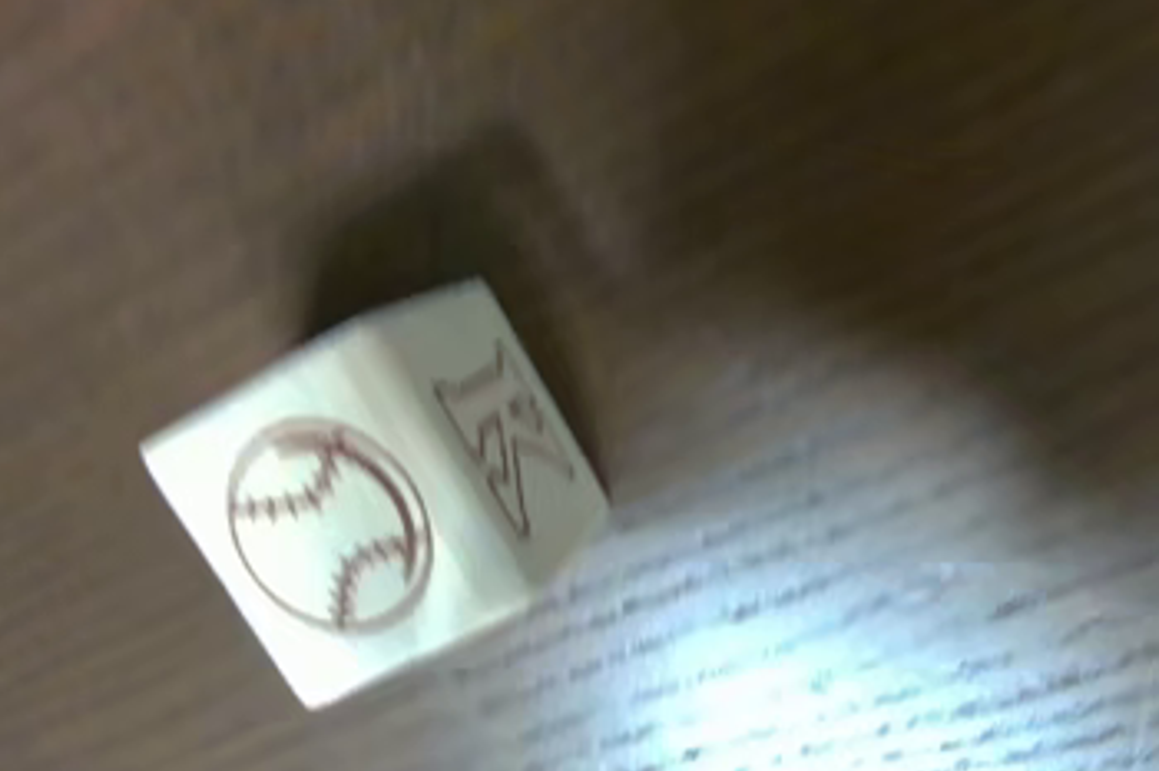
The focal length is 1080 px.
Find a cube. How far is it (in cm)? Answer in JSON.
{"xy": [379, 478], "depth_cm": 9.9}
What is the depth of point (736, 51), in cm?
10.9
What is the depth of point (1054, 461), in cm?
11.7
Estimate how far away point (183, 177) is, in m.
0.123
